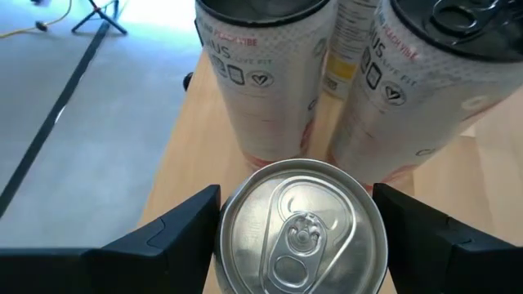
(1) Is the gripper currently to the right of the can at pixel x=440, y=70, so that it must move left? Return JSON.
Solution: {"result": false}
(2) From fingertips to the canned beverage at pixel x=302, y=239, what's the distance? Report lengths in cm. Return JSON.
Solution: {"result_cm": 2.6}
